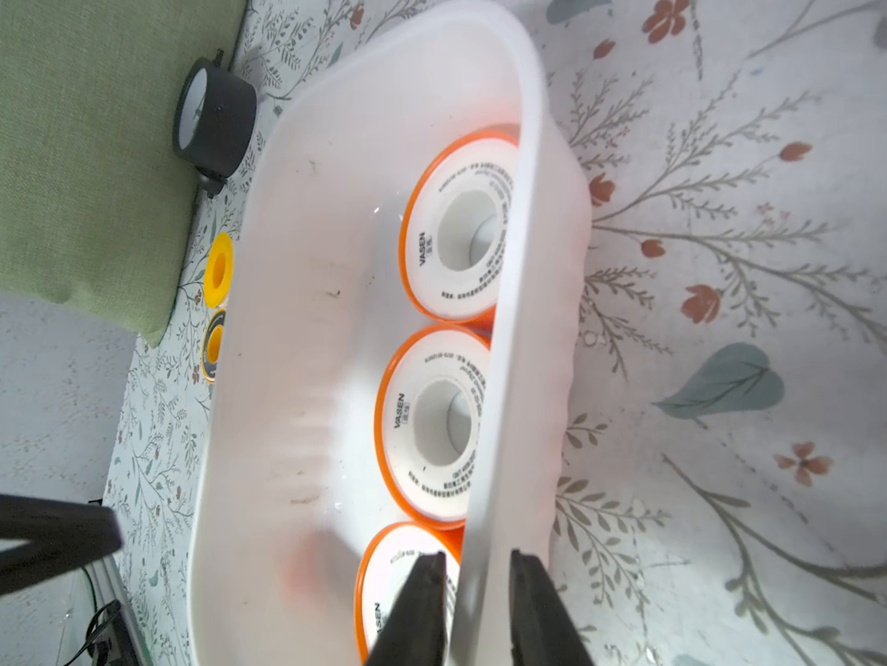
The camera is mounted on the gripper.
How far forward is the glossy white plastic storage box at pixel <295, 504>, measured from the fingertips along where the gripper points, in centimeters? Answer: About 9.5 centimeters along the axis.
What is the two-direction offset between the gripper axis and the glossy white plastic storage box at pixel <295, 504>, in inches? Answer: The gripper should go 3.8 inches left and 3.0 inches down.
